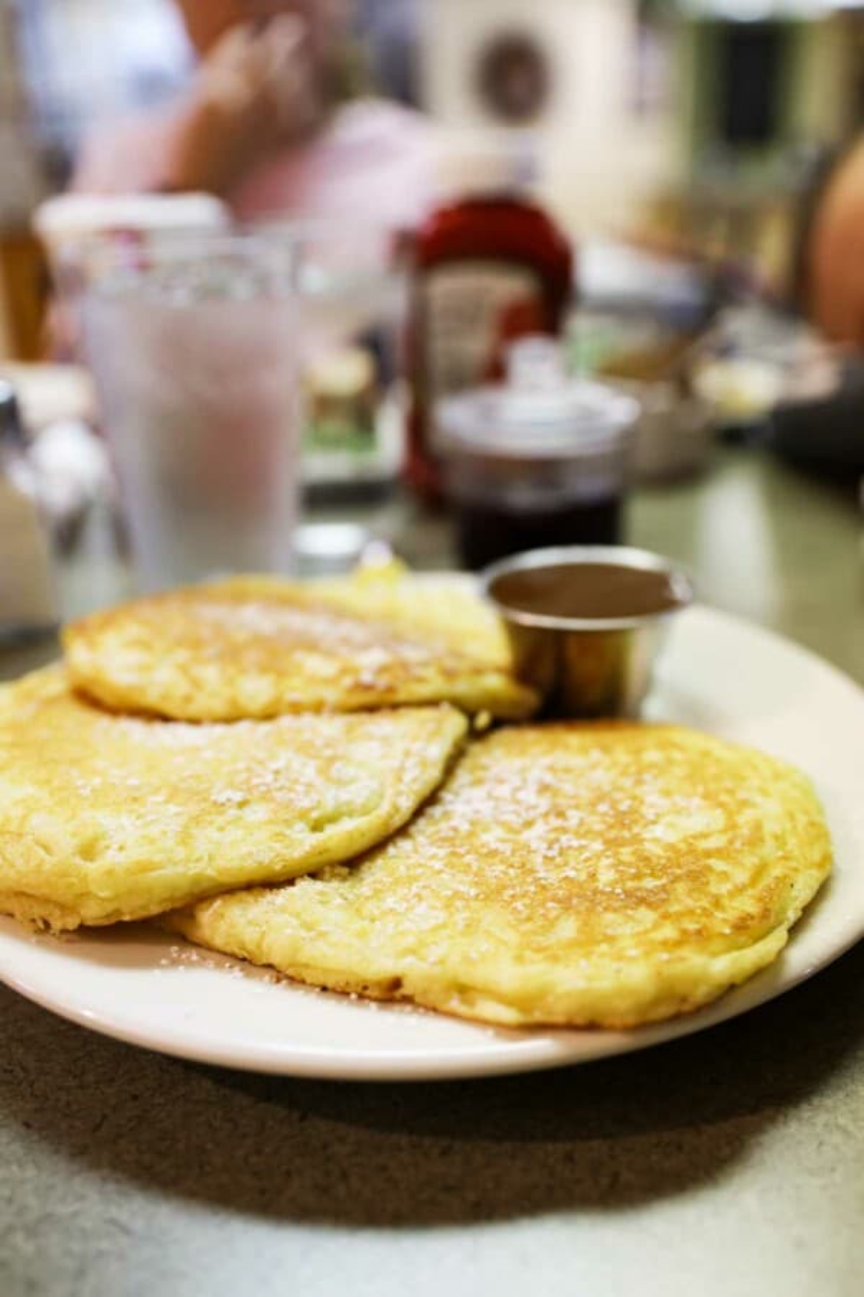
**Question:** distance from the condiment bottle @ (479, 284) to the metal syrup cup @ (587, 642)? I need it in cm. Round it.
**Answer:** 26

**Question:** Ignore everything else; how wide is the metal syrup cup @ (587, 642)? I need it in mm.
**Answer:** 51

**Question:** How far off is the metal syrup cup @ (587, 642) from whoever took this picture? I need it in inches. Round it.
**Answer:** 21

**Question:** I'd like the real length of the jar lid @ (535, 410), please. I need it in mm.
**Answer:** 73

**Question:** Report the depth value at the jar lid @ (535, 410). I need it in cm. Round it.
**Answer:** 65

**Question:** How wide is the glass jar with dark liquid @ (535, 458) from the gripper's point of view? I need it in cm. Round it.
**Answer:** 8

